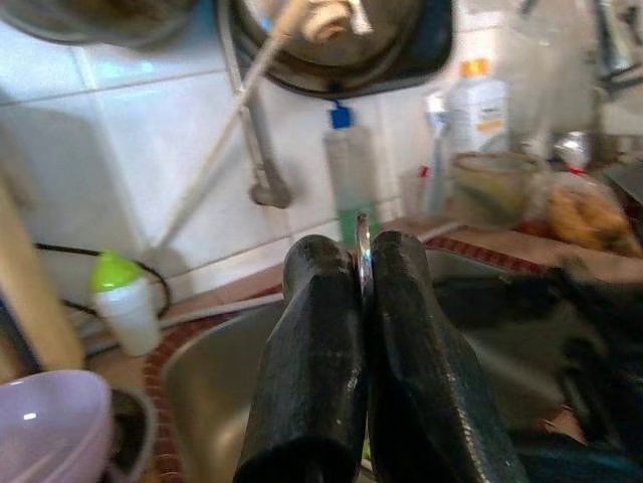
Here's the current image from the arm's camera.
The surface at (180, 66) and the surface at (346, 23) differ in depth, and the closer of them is the surface at (346, 23).
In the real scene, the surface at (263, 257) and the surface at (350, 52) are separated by 0.300 m, point to point.
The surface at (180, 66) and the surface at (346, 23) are 0.225 m apart.
